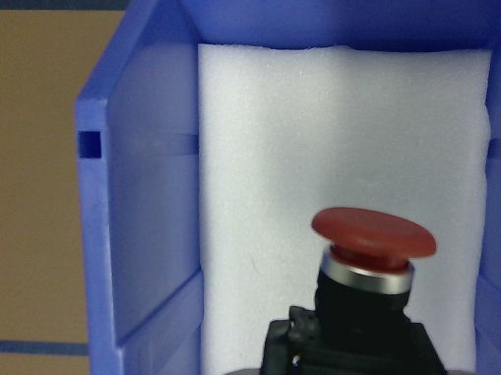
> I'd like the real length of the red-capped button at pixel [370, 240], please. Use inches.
1.7
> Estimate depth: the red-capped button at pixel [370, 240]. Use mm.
153
